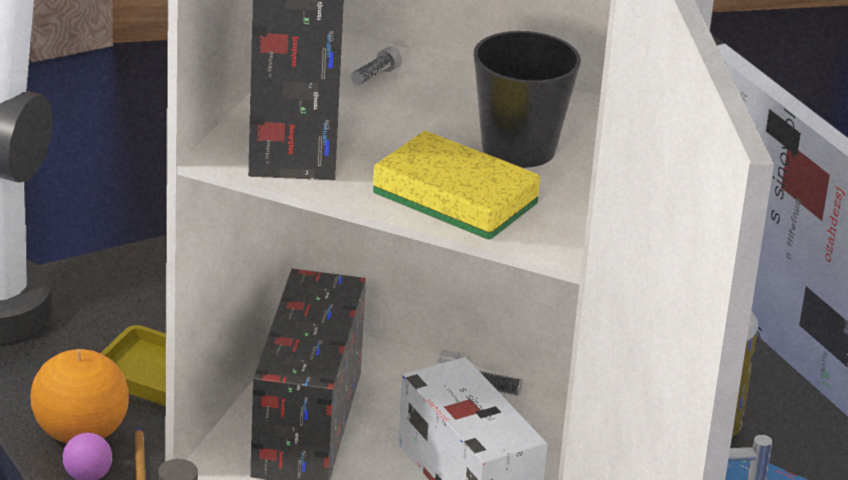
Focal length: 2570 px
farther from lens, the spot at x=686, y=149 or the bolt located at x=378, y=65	bolt located at x=378, y=65
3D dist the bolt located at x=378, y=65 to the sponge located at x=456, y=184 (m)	0.21
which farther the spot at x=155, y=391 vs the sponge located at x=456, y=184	spot at x=155, y=391
